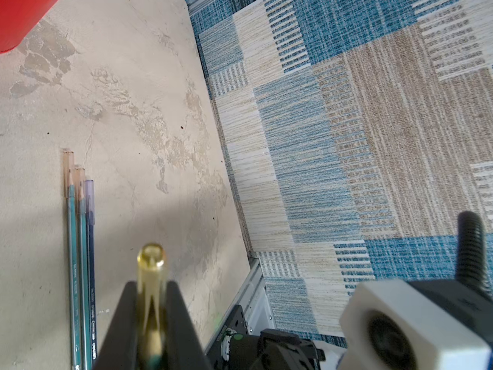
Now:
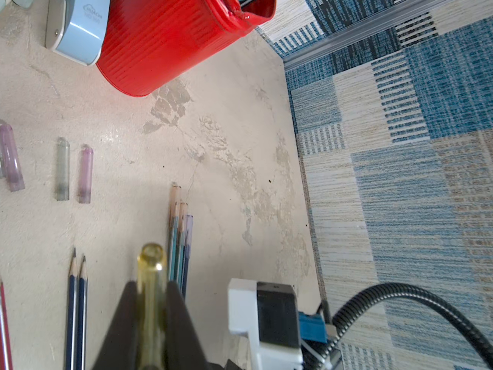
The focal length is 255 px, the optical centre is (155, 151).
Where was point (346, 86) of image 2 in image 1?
[244, 24]
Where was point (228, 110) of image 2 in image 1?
[127, 59]
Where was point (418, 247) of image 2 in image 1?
[306, 160]
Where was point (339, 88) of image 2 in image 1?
[239, 27]
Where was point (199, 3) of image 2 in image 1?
out of view
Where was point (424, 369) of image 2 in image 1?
[314, 253]
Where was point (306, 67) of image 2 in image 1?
[209, 9]
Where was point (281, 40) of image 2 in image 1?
out of view
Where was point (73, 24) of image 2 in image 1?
out of view
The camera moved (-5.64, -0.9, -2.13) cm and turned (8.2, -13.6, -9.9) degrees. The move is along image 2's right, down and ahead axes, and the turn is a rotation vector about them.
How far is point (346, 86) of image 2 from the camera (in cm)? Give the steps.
Same point in image 1: (244, 24)
Lens distortion: small, but non-square pixels can throw off triangulation
Depth by eye: about 66.7 cm
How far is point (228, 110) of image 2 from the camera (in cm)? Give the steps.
Same point in image 1: (127, 59)
Lens distortion: small, but non-square pixels can throw off triangulation
Depth by eye: about 46.4 cm
